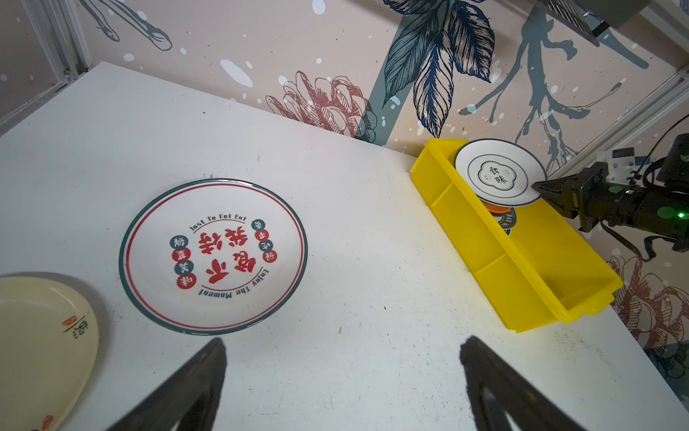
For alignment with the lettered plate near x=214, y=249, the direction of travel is left.
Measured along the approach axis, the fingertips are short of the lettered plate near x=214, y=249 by 0.189 m.
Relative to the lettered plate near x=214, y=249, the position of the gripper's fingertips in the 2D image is lower.
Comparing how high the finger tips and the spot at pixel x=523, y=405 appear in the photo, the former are higher.
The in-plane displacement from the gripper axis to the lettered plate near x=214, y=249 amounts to 0.157 m to the left and 0.087 m down.
